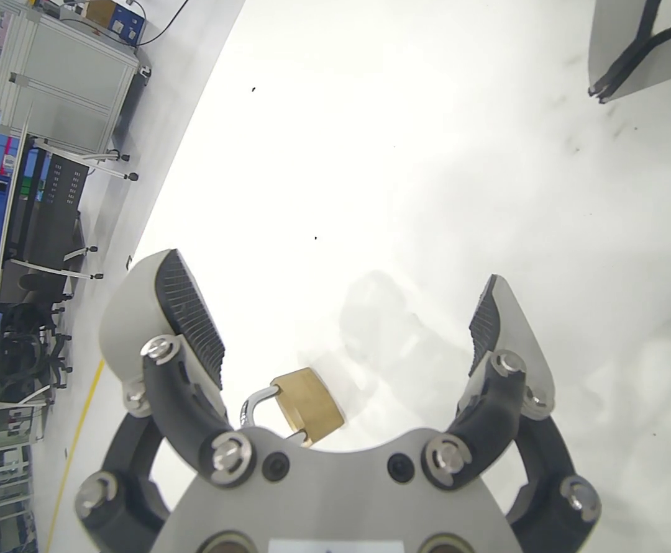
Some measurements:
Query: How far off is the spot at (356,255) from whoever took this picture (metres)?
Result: About 0.194 metres
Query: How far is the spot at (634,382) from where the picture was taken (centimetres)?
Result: About 11.4 centimetres
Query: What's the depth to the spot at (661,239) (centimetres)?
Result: About 10.9 centimetres
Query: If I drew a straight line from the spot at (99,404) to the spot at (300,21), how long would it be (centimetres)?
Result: About 337.7 centimetres
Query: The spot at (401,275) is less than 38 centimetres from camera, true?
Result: Yep
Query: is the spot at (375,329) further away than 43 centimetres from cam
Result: Nope
